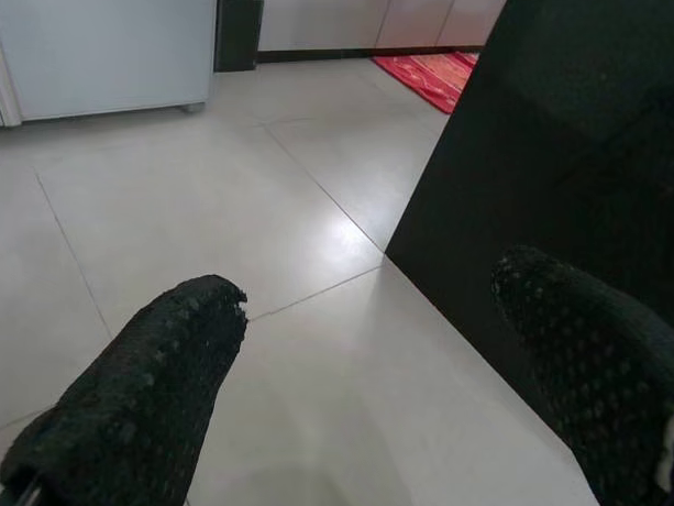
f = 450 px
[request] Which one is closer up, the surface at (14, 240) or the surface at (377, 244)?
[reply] surface at (14, 240)
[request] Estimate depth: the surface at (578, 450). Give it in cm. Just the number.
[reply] 7.3
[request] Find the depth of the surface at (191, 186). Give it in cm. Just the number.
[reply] 100.1
